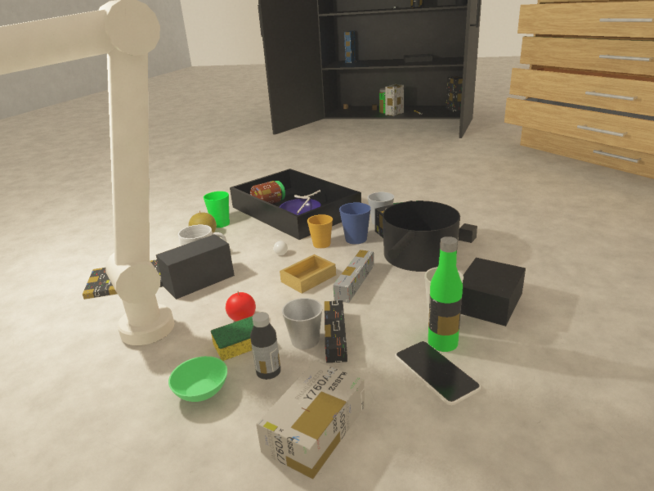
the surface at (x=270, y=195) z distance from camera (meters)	1.63
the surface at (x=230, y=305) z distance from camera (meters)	1.06
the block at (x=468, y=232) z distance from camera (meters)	1.36
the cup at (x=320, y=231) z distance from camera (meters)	1.36
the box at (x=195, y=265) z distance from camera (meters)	1.20
